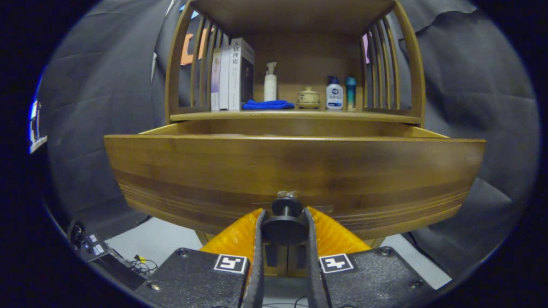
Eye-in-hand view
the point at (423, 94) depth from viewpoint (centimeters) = 22.1
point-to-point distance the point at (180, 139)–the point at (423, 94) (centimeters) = 41.4
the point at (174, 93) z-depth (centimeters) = 31.9
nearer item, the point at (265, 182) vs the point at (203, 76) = point at (265, 182)
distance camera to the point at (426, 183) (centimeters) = 14.6
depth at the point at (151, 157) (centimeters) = 17.2
